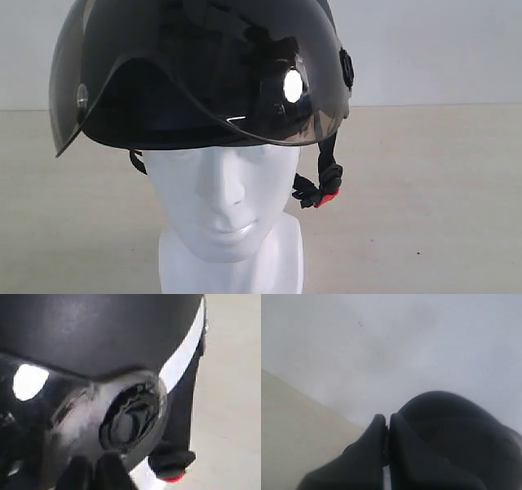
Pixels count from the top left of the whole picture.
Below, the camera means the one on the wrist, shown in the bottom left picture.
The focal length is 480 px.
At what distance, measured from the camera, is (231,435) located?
1.711 ft

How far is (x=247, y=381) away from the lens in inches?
21.32

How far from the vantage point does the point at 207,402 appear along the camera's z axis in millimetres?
540

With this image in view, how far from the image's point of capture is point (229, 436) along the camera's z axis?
1.711 ft

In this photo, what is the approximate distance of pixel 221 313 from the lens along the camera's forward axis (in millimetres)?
580

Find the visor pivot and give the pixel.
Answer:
(128, 416)

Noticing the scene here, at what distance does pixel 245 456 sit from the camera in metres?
0.510

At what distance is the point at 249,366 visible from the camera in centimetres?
54.8
